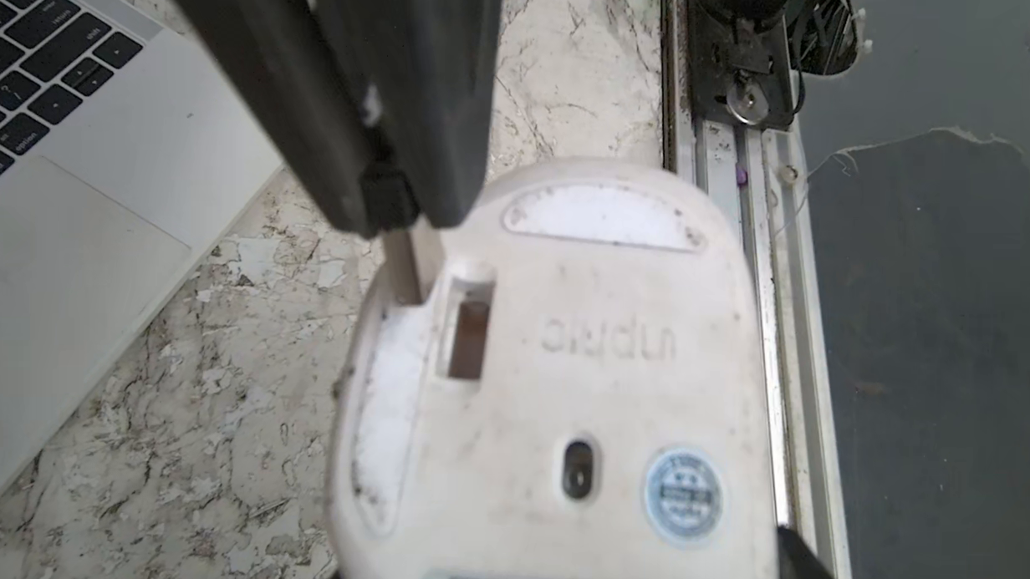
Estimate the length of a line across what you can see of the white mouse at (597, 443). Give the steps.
True span ≈ 5.8 cm
Endpoints: (333, 443), (767, 443)
Apparent span = 767 - 333 = 434 px
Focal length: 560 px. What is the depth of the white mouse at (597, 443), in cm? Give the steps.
Distance from the camera = focal length * true span / apparent span = 560 * 5.8 / 434 = 7.5 cm
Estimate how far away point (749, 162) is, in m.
0.368
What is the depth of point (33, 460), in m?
0.230
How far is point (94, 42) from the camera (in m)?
0.289
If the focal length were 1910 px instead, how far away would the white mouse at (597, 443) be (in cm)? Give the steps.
Distance from the camera = focal length * true span / apparent span = 1910 * 5.8 / 434 = 25.5 cm
